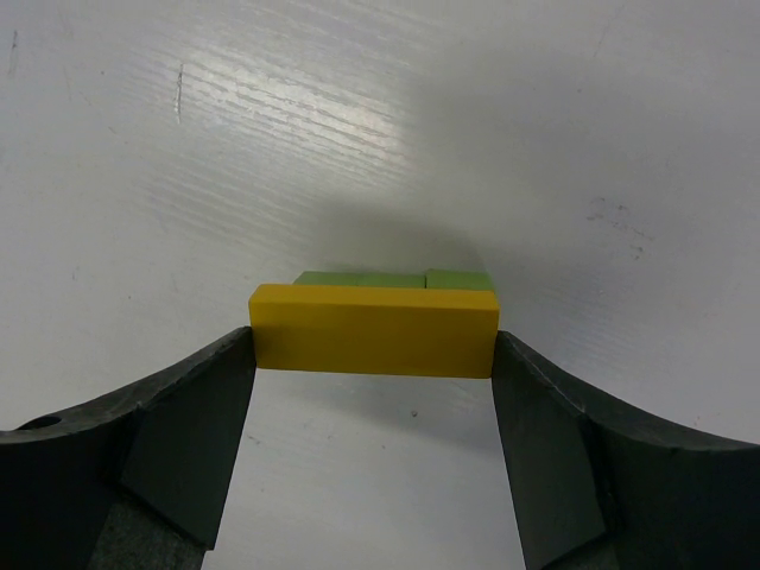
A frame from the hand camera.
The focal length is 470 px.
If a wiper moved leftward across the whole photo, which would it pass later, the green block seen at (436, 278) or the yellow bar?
the yellow bar
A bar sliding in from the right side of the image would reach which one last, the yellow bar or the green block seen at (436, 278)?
the yellow bar
